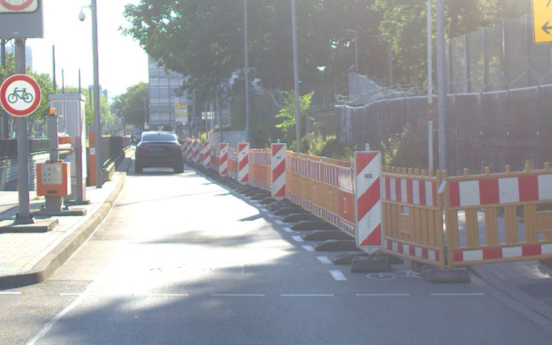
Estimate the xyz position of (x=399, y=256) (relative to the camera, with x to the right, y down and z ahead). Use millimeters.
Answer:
(1378, 935, 17456)

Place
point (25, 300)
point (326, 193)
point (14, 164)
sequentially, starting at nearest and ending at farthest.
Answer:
point (25, 300) < point (326, 193) < point (14, 164)

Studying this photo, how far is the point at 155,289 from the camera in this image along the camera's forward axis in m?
15.2

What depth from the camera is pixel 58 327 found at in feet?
40.4

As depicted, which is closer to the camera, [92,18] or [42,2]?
[42,2]

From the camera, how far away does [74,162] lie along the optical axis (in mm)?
25874

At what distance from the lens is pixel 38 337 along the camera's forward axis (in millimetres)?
11680

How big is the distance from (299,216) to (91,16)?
15.4 meters

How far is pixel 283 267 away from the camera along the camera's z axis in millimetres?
17675

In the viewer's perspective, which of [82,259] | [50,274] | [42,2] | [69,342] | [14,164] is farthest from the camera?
[14,164]

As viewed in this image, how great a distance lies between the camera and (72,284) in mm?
15594

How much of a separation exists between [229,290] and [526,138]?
52.8 ft

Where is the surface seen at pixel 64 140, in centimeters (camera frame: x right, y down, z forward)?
(-418, -63, 3053)

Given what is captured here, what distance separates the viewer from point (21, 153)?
7527cm

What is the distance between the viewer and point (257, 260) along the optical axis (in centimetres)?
1881

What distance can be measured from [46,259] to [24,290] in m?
2.23

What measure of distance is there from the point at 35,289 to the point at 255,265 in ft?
12.0

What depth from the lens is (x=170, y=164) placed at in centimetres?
6343

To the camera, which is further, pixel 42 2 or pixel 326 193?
pixel 326 193

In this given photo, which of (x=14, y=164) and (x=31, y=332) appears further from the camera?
(x=14, y=164)

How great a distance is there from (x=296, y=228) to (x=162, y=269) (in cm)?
754

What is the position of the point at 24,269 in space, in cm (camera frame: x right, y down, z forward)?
(-260, 100, 1602)

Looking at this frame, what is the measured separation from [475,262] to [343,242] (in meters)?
4.44
